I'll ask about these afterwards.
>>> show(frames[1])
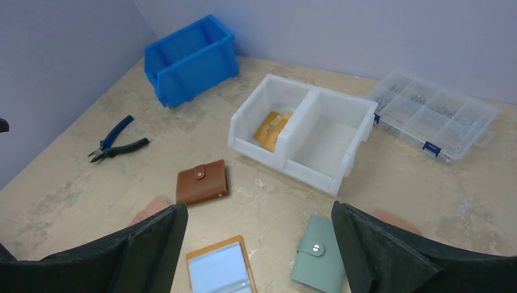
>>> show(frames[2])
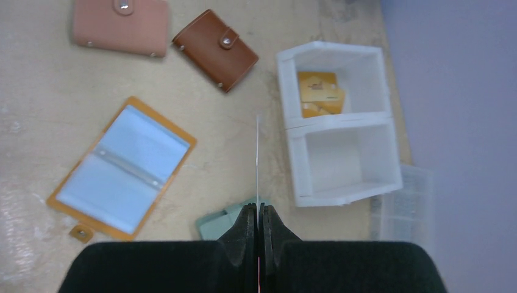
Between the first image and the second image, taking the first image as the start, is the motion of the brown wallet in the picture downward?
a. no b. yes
a. no

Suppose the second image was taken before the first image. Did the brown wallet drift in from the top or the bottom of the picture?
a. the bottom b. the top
b. the top

